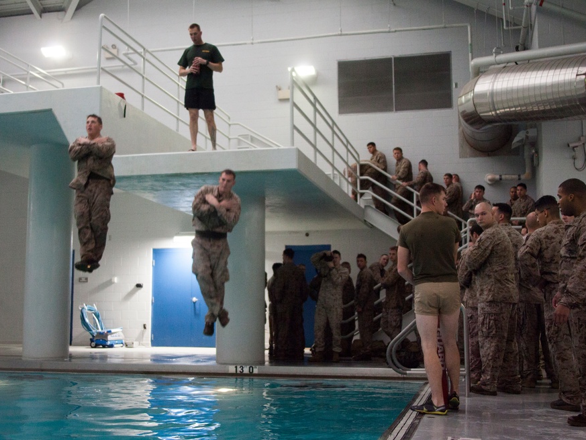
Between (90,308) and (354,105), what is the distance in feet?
26.8

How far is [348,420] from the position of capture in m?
5.77

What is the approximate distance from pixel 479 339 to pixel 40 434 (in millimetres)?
4132

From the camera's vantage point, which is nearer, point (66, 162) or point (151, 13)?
point (66, 162)

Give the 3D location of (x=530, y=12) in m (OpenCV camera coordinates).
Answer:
(4.77, -4.16, 12.72)

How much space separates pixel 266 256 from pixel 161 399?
885 centimetres

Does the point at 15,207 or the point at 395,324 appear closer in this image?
the point at 395,324

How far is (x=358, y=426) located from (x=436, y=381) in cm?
87

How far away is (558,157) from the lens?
38.7ft

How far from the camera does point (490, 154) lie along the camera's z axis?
14.8 m

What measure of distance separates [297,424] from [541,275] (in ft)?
9.42

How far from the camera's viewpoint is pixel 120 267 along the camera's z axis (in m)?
16.6

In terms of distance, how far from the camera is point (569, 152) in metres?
11.7

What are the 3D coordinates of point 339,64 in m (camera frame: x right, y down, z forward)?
(1.19, -3.93, 16.15)

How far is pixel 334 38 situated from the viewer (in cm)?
1621

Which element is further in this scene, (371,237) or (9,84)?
(9,84)

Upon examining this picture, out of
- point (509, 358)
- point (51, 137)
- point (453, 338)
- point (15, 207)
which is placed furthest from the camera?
point (15, 207)

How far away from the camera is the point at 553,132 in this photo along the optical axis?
11825 millimetres

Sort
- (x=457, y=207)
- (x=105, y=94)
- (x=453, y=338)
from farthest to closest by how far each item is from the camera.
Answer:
(x=457, y=207), (x=105, y=94), (x=453, y=338)

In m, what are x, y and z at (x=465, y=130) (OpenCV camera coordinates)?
(3.77, -1.95, 13.88)

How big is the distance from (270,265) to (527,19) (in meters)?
8.06

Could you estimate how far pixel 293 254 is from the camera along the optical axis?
11.6 m

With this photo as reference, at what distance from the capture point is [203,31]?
1714cm
